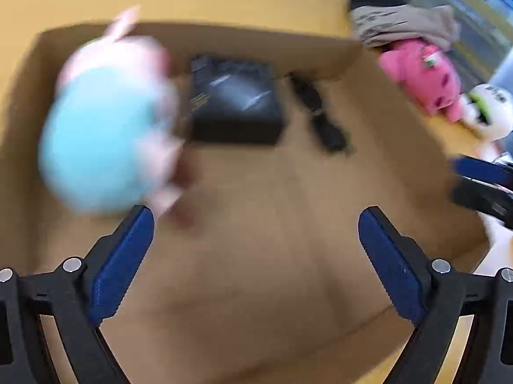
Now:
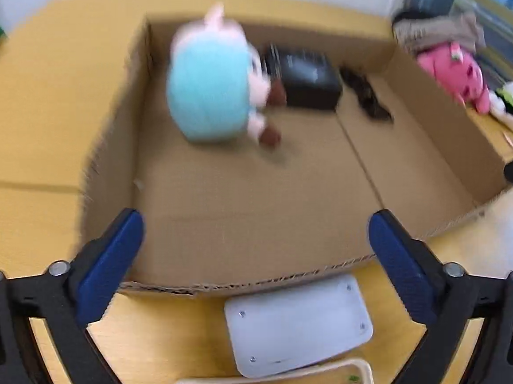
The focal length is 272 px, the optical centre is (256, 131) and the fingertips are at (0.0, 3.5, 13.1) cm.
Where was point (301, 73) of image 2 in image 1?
[233, 100]
